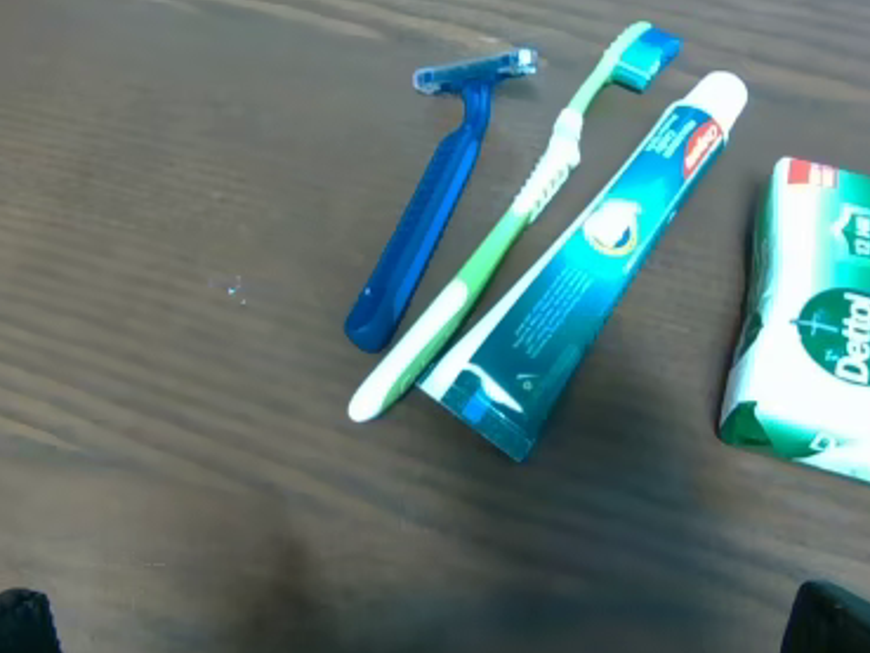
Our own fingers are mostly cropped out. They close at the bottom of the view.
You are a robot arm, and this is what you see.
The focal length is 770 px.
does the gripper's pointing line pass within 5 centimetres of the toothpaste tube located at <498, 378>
yep

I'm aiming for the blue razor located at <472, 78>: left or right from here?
right

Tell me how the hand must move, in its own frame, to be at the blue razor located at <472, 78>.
2.5 centimetres to the right; 4.1 centimetres up; 21.4 centimetres forward

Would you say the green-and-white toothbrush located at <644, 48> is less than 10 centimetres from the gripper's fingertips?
nope

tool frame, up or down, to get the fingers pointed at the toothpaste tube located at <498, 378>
down

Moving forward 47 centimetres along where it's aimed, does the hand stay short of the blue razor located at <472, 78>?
nope

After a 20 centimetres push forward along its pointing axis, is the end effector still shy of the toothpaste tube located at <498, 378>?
nope

